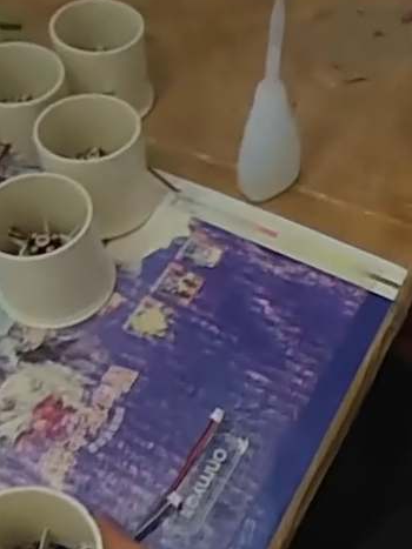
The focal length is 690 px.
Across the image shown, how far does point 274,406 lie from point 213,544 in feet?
0.215

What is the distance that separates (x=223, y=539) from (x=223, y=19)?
1.144ft

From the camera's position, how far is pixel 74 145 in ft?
1.190

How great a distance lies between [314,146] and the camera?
39.5cm

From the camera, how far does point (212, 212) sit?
1.214 ft

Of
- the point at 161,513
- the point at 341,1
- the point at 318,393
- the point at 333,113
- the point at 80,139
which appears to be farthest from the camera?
the point at 341,1

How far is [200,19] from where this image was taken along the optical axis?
0.479 metres

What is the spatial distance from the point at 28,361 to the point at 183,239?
99 mm

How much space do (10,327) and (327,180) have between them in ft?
0.604

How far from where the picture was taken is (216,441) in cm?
29.2

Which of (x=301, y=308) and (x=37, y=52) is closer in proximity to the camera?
(x=301, y=308)

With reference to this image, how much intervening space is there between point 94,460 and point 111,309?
77 mm

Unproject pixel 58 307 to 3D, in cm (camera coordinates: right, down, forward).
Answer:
(-7.0, 1.6, 33.3)

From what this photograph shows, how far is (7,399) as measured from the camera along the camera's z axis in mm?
306

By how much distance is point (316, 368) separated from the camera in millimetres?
312

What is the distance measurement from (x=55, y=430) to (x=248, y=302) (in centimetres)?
10.7

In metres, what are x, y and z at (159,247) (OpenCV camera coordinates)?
(-0.024, -0.014, 0.358)

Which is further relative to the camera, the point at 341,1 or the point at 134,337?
the point at 341,1

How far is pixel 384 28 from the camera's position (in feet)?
1.523

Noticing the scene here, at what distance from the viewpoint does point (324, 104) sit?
419 millimetres

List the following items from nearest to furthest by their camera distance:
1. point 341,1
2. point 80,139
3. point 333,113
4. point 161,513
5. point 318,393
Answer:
point 161,513 → point 318,393 → point 80,139 → point 333,113 → point 341,1

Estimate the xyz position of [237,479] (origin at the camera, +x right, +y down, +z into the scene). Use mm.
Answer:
(13, 86, 283)

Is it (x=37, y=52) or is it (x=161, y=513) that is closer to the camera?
(x=161, y=513)
